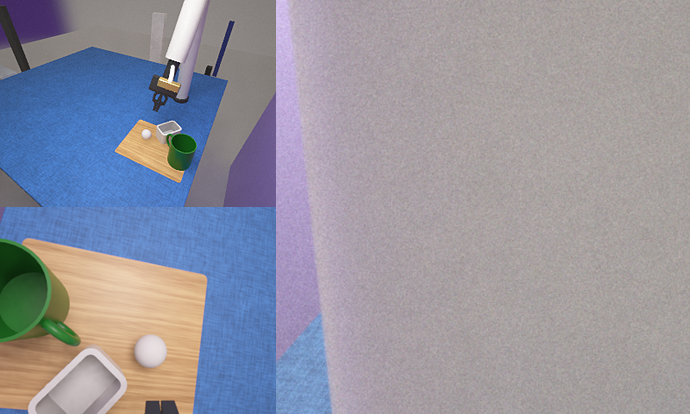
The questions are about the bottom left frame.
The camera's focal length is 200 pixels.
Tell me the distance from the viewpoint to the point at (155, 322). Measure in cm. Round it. Its depth is about 29cm.
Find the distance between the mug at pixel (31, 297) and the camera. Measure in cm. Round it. Roughly 26cm from the viewpoint.
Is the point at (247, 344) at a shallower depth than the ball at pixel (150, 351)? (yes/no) no
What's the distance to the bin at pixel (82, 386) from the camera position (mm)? The camera is 259mm from the bin at pixel (82, 386).
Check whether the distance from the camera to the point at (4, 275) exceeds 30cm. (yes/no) no
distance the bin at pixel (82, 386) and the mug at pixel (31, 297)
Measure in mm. It's about 132mm.
